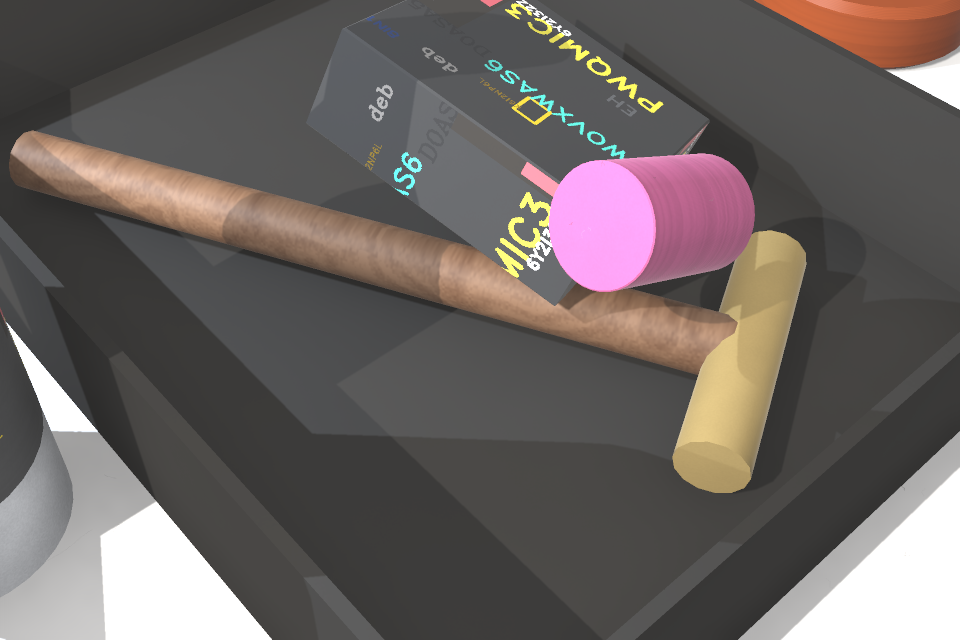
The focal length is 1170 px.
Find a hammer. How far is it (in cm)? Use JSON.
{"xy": [479, 286], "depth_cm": 44.4}
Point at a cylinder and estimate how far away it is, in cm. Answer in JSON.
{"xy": [649, 219], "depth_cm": 35.0}
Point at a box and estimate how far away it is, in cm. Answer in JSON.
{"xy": [491, 118], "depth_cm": 41.4}
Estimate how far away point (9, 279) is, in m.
0.41
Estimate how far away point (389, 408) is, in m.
0.43
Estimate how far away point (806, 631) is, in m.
0.37
